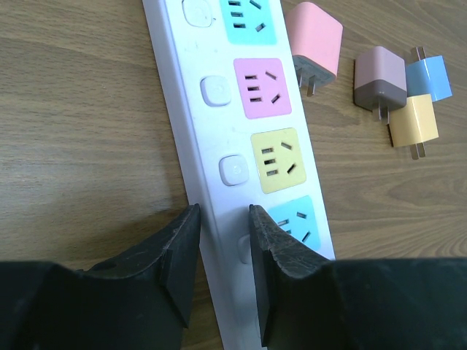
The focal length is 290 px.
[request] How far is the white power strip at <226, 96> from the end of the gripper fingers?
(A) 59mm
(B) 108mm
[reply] A
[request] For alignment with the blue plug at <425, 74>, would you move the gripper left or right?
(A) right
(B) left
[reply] A
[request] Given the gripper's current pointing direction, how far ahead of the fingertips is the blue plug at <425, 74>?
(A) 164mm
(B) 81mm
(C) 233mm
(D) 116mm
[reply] A
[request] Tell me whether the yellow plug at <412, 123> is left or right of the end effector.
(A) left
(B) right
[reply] B
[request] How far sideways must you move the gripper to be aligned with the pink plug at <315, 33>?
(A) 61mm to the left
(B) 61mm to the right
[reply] B
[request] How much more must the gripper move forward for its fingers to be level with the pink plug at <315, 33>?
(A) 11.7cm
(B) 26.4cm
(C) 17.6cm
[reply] A
